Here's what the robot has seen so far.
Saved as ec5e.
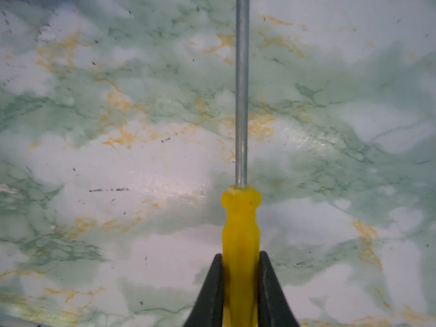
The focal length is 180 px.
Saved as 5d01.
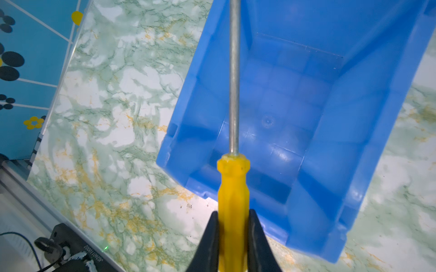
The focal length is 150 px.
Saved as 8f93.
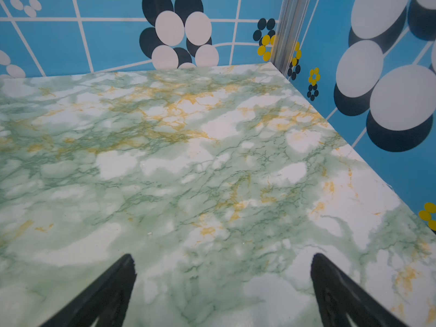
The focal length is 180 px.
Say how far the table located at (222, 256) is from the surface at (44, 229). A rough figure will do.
Around 158 millimetres.
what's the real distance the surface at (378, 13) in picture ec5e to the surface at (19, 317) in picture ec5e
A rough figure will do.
Around 315 millimetres.
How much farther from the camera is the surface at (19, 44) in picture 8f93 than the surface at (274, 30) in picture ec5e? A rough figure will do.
212 millimetres.
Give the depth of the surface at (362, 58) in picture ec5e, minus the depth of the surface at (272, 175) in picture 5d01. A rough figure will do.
-120 millimetres.
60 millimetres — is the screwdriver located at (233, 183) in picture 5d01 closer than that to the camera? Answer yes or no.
No.
